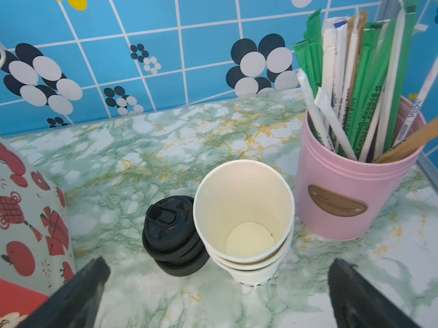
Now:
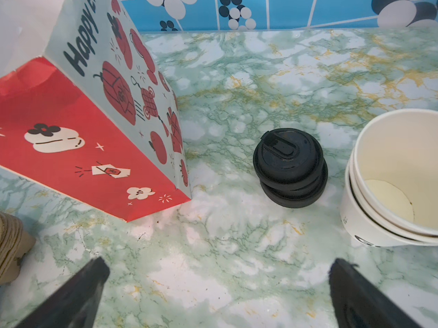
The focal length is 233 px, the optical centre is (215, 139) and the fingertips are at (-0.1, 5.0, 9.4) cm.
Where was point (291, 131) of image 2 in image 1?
[172, 199]
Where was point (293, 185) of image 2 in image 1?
[179, 251]
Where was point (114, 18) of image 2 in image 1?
out of view
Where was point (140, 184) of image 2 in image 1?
[0, 312]
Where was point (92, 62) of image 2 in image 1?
out of view
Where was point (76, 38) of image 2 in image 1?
out of view
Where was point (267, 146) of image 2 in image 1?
[153, 220]
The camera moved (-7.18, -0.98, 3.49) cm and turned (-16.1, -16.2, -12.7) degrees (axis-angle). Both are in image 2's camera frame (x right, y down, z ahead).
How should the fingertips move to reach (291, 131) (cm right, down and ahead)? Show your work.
Match in image 1: (172, 199)
Lens distortion: small
With the camera's turn undone = (172, 199) rotated by (16.1, 16.2, 12.7) degrees = (234, 129)
Shift in x = 234 − 291 = -57 px
Pixels from centre = 234 − 215 = 19 px
Depth = (focal length × move right − pixels from centre × move ahead) / shift = (233 × (-7.18) − 19 × 3.49) / (-57) = (-1672.94 − 66.31) / (-57) = -1739.25 / (-57) = 30.5 cm
Right of the camera = (x − centre x) × depth / focal length = (291 − 215) × 30.5 / 233 = 9.9 cm
Down from the camera = (y − centre y) × depth / focal length = (131 − 139) × 30.5 / 233 = -1.0 cm
Offset = (right, down, depth) − fingertips = (9.9, -1.0, 30.5) − (-0.1, 5.0, 9.4) = (10.0, -6.0, 21.1) cm
Between the fingers? no
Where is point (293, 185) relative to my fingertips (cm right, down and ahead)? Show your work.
Match in image 1: (179, 251)
Lens distortion: small
With the camera's turn undone = (179, 251) rotated by (16.1, 16.2, 12.7) degrees = (231, 175)
Shift in x = 231 − 293 = -62 px
Pixels from centre = 231 − 215 = 16 px
Depth = (focal length × move right − pixels from centre × move ahead) / shift = (233 × (-7.18) − 16 × 3.49) / (-62) = (-1672.94 − 55.84) / (-62) = -1728.78 / (-62) = 27.9 cm
Right of the camera ≈ 9.3 cm
Down from the camera ≈ 5.2 cm
Offset = (right, down, depth) − fingertips = (9.3, 5.2, 27.9) − (-0.1, 5.0, 9.4) = (9.4, 0.2, 18.5) cm
Between the fingers? no
